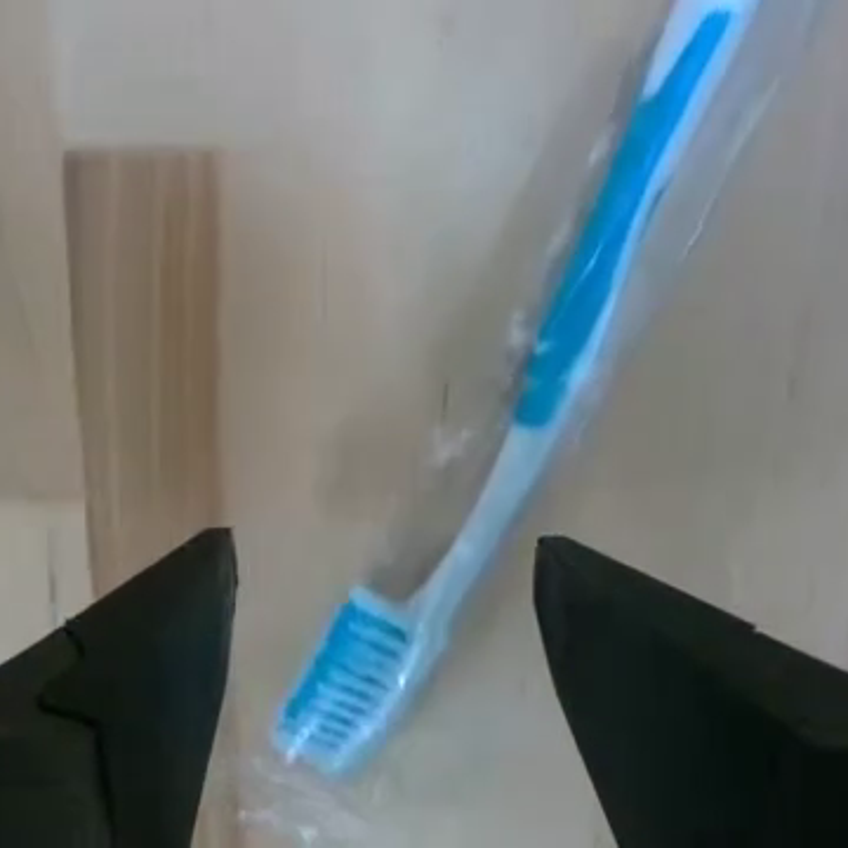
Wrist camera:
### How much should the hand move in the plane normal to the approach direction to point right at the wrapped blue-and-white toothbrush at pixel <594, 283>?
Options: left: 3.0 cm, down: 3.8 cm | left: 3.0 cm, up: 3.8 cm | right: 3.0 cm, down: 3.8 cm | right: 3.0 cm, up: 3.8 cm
right: 3.0 cm, up: 3.8 cm

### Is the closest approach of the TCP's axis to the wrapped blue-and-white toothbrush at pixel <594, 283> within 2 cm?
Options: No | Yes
No

